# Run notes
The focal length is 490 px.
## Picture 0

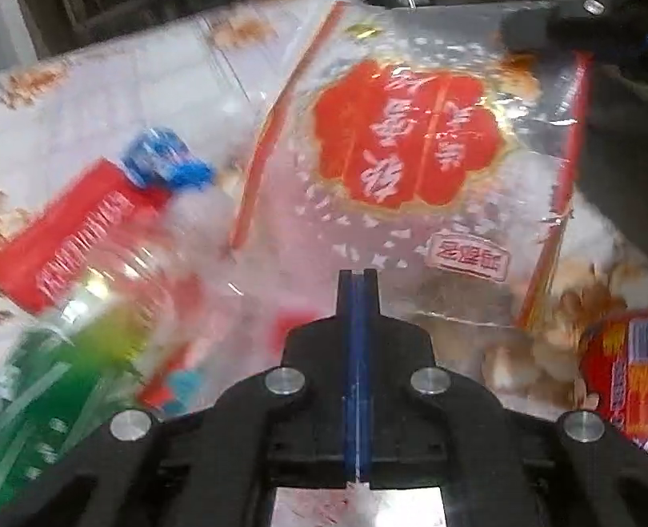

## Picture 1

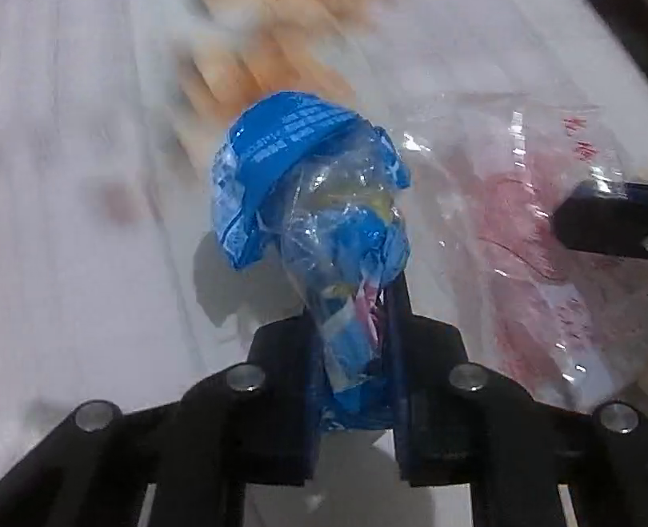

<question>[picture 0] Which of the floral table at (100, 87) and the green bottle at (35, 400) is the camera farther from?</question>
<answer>the floral table</answer>
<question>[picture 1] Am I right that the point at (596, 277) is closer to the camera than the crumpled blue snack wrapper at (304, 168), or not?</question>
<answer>no</answer>
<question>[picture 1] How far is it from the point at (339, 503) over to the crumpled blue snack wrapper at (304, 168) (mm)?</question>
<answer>102 millimeters</answer>
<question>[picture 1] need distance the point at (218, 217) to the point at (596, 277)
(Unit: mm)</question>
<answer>128 millimeters</answer>
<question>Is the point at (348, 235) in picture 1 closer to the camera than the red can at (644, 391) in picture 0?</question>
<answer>yes</answer>
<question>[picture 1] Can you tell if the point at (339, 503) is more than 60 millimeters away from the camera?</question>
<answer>yes</answer>
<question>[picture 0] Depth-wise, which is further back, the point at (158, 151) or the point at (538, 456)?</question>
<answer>the point at (158, 151)</answer>
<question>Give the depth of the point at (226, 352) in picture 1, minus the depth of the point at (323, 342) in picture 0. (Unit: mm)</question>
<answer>49 millimeters</answer>
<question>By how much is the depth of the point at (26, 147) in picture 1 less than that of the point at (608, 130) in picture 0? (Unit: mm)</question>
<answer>862 millimeters</answer>
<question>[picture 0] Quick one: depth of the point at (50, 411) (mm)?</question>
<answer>199 millimeters</answer>
